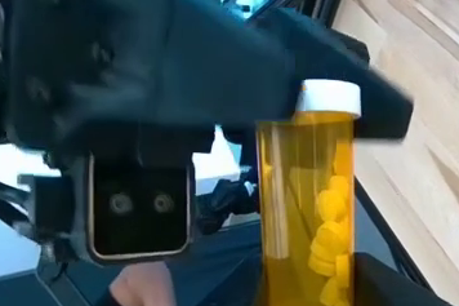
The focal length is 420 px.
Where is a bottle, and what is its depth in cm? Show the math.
Pixel: (306, 146)
Edges: (262, 218), (353, 220)
Apparent span = sqrt((353 - 262)^2 + (220 - 218)^2) = 91 px
True span ≈ 2.1 cm
Depth = focal length * true span / apparent span = 420 * 2.1 / 91 = 9.7 cm
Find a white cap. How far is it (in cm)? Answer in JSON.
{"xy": [329, 94], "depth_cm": 9.1}
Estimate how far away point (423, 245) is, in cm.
48.8
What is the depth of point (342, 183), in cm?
9.5
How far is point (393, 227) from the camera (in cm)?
53.0
